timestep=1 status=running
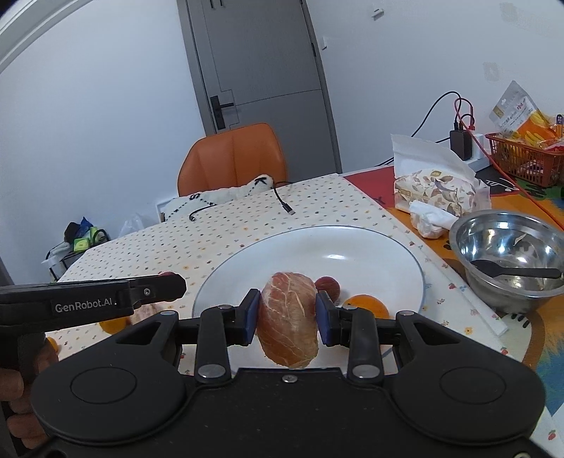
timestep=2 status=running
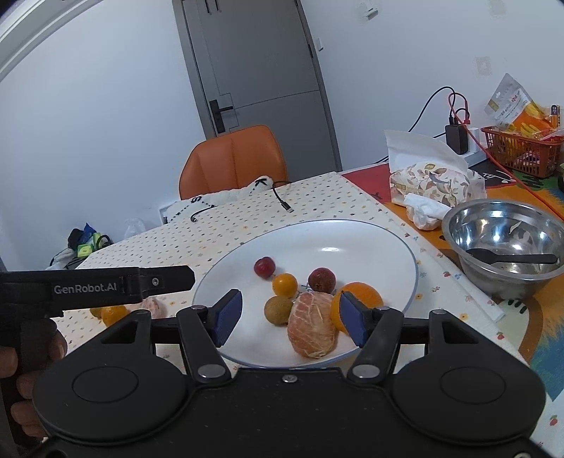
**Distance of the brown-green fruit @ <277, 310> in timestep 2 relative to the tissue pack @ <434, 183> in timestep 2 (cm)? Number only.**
27.1

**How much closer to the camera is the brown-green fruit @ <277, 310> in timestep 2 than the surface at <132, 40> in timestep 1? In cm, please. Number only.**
100.4

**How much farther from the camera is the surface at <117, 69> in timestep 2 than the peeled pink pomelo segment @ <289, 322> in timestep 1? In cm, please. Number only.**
118.5

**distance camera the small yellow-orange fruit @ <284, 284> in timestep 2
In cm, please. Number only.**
25.1

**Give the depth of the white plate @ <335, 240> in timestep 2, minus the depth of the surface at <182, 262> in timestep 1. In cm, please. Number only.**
-9.3

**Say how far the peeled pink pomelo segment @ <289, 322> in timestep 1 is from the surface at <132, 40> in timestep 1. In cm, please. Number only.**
209.2

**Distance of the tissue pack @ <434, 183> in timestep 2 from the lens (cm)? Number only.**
32.3

